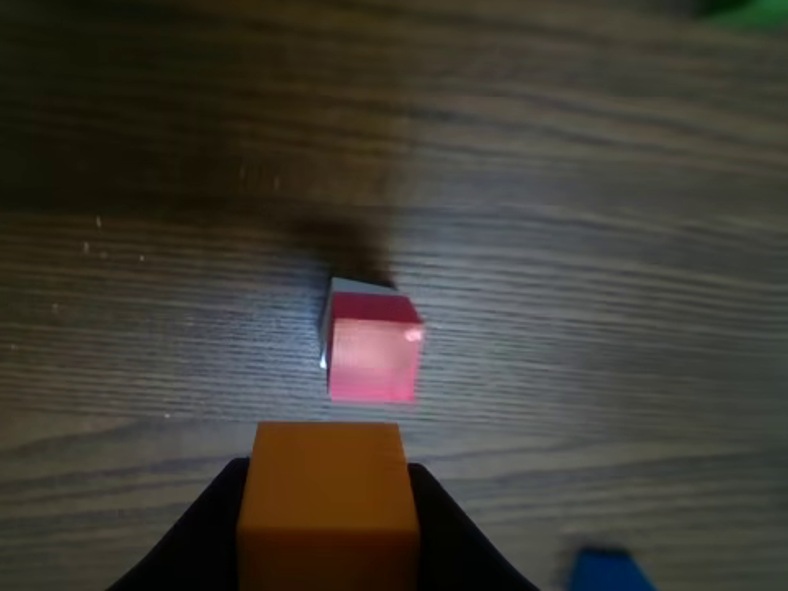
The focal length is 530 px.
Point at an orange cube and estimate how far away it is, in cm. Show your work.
Location: (325, 524)
Edges: (242, 506), (414, 506)
Span in the image = 414 - 242 = 172 px
Actual span ≈ 2.5 cm
Distance = focal length × actual span / span in the image = 530 × 2.5 / 172 = 7.7 cm
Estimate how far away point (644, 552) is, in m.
0.237
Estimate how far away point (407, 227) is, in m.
0.194
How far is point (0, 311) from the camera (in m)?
0.198
